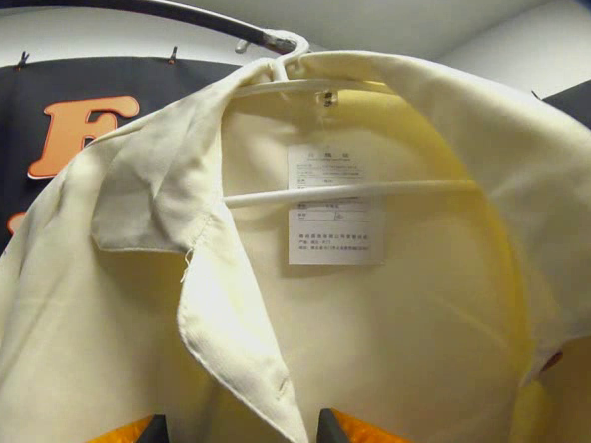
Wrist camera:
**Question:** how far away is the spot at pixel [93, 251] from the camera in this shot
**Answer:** 6.2 inches

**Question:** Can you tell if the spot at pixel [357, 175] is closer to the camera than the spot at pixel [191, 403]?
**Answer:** No

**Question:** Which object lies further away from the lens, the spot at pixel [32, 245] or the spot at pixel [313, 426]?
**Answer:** The spot at pixel [32, 245]

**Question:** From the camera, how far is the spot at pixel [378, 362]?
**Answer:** 5.6 inches

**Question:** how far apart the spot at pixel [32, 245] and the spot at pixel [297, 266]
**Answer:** 6.7 inches

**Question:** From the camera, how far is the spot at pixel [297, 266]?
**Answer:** 6.5 inches

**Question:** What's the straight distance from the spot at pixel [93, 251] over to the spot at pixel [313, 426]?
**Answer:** 6.5 inches

